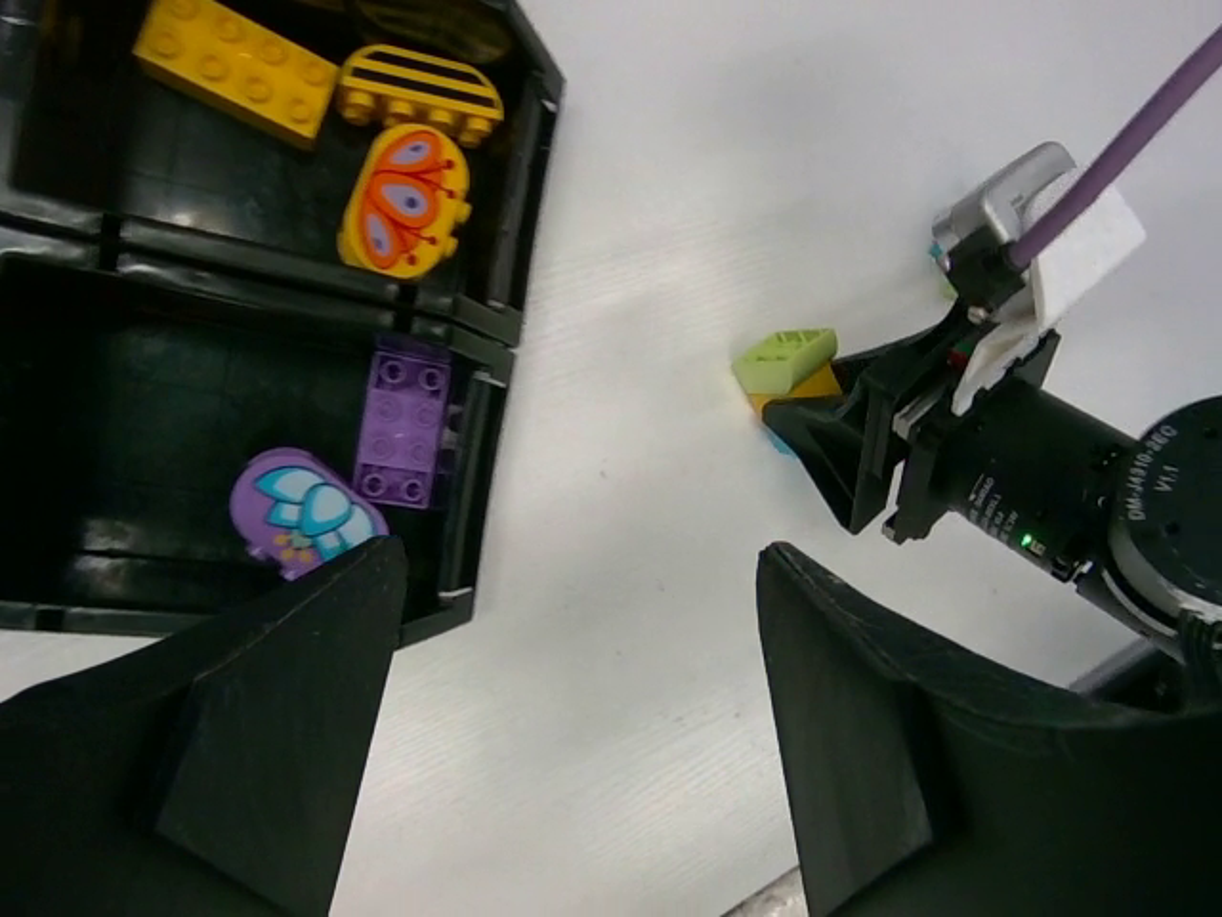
Which way the purple lego seen at x=298, y=516 moves to reach the lime green brick seen at x=787, y=358, left or right in the image: right.
Sliding the purple lego seen at x=298, y=516 over to the lime green brick seen at x=787, y=358 would move it in the image in this vertical direction: up.
